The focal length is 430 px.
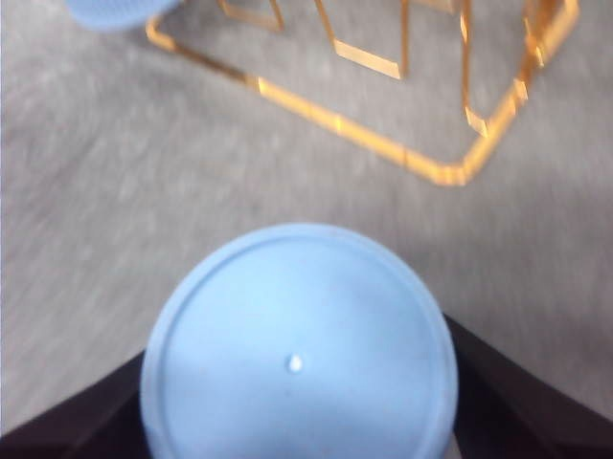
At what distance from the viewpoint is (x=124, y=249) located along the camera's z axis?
0.227 metres

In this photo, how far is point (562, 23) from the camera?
21.8cm

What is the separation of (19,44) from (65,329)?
223 millimetres

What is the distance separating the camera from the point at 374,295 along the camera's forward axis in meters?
0.083

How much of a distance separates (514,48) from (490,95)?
3.1 cm

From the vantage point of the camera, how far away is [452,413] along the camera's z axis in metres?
0.077

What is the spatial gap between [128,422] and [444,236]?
15.1 centimetres

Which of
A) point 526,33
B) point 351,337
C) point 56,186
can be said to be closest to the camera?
point 351,337

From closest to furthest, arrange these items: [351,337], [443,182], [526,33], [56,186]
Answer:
[351,337]
[443,182]
[526,33]
[56,186]

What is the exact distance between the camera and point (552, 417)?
6.7 cm

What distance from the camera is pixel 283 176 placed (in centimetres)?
22.2

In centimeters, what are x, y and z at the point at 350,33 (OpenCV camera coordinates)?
(2.0, -11.1, 24.7)

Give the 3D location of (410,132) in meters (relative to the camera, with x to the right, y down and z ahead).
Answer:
(0.047, -0.048, 0.215)

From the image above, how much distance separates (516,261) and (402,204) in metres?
0.054

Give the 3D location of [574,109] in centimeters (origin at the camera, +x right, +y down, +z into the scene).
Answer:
(12.0, -5.5, 20.1)

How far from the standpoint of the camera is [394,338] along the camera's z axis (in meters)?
0.079

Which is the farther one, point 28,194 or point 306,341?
point 28,194

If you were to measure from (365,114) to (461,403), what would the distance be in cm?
17.0

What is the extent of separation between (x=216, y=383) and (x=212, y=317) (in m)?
0.012

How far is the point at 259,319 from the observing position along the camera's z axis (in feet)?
0.268

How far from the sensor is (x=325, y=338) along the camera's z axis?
0.261 feet

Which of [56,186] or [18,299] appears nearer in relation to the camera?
[18,299]
